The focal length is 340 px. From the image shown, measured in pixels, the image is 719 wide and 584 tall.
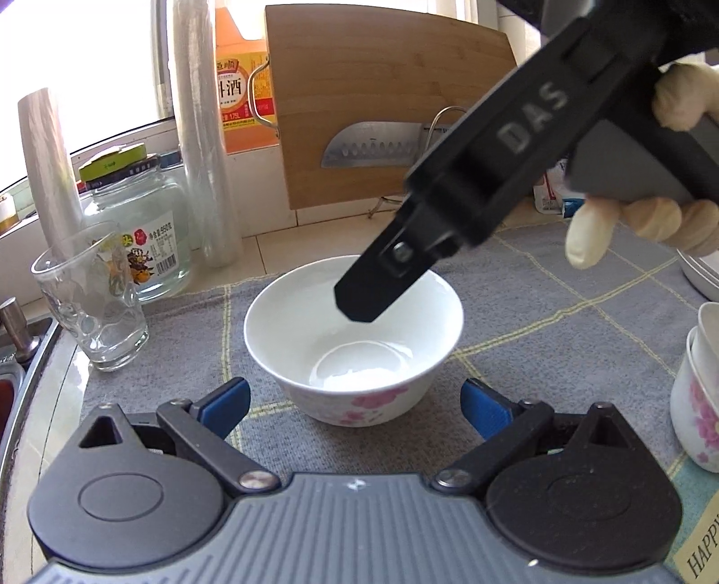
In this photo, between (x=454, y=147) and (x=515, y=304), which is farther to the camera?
(x=515, y=304)

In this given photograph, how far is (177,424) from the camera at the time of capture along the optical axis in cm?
8.1

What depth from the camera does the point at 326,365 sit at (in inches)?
7.91

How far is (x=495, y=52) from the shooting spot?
1.181 ft

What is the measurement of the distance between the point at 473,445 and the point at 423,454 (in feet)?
0.088

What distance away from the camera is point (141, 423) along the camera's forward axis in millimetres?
82

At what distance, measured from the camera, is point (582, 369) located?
0.622ft

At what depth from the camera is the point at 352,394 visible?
4.98 inches

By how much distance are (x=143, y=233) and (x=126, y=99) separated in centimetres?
31.6

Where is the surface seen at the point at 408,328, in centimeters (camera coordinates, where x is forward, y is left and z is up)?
(19.7, -3.0, -1.9)

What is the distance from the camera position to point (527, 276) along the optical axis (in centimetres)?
29.2

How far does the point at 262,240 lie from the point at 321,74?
0.689 ft

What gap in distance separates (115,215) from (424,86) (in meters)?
0.361

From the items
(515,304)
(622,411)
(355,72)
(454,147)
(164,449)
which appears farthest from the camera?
(355,72)

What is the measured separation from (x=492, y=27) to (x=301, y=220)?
536 mm

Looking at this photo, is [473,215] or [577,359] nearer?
[473,215]

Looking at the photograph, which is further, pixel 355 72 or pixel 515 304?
pixel 355 72

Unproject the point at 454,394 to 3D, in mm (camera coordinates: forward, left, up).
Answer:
(183, -56, -57)

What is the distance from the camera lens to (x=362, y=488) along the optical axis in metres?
0.054

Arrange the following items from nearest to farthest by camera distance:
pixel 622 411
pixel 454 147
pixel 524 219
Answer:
1. pixel 454 147
2. pixel 622 411
3. pixel 524 219

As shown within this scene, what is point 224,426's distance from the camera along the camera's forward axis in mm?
108

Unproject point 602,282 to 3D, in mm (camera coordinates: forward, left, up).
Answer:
(279, -255, 15)

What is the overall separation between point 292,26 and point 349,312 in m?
0.356
